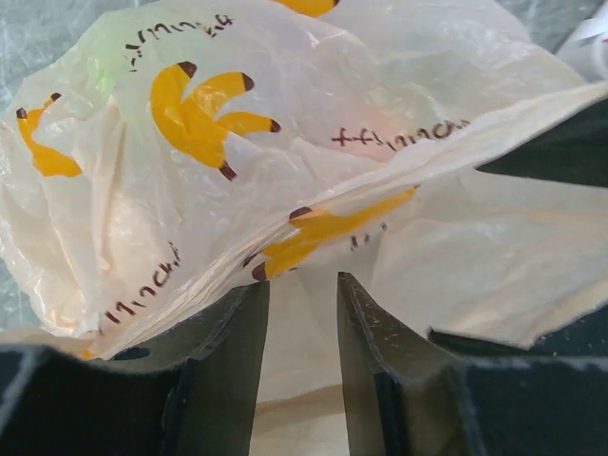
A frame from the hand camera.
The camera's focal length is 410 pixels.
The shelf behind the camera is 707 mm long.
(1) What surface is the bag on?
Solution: A grey, speckled surface.
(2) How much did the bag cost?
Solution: Can't tell from the photo.
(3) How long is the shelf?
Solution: 707 mm.
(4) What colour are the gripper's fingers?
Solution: The gripper's fingers are black.
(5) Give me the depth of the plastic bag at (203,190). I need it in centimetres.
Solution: 17.2
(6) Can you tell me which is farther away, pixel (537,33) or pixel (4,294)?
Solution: pixel (537,33)
